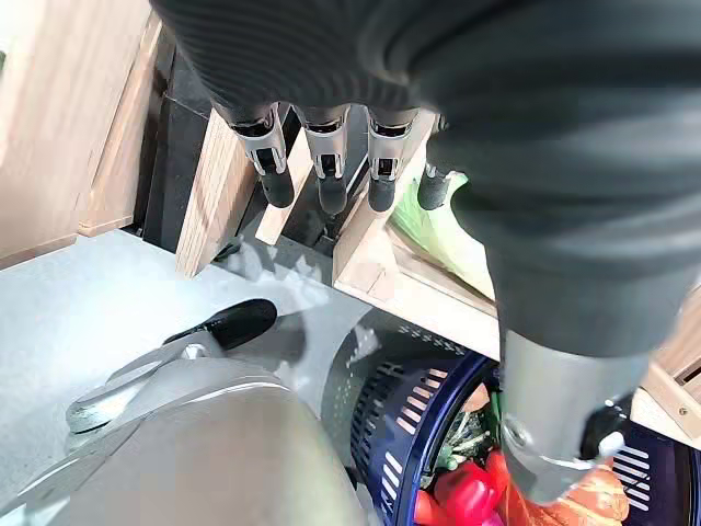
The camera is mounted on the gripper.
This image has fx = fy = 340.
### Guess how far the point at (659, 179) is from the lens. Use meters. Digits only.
0.039

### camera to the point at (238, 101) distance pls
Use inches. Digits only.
3.3

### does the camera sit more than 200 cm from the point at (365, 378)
no

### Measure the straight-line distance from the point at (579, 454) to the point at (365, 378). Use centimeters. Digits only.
67.6

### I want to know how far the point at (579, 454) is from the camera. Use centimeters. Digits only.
6.7

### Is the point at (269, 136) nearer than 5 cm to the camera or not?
no

